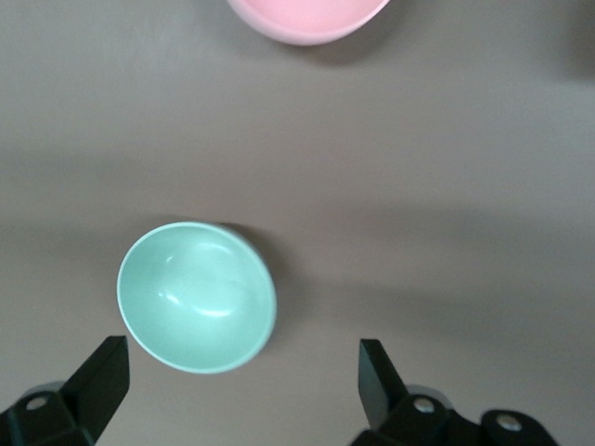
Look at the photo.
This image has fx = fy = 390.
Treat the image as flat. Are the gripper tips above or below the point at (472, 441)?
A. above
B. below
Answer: A
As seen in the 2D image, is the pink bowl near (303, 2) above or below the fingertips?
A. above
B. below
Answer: A
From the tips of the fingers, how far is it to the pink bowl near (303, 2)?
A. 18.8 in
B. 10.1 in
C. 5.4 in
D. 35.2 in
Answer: B
